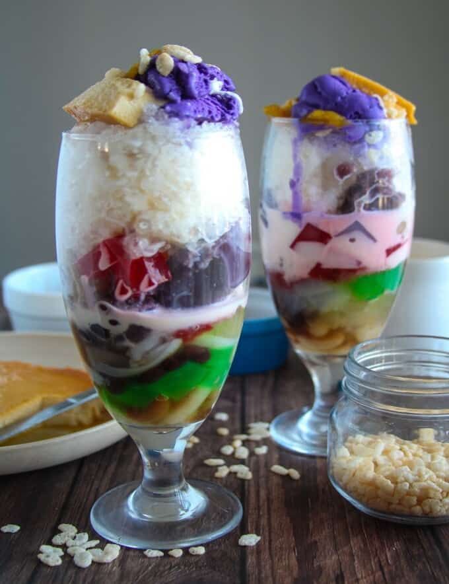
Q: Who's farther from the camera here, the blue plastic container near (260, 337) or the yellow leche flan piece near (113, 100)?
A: The blue plastic container
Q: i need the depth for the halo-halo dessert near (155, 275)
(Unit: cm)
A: 52.0 cm
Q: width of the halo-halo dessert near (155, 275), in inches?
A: 3.0 in
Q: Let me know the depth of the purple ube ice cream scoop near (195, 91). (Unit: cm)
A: 52.4 cm
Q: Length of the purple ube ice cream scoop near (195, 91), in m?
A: 0.045 m
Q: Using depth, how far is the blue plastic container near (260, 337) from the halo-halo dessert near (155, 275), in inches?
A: 10.0 in
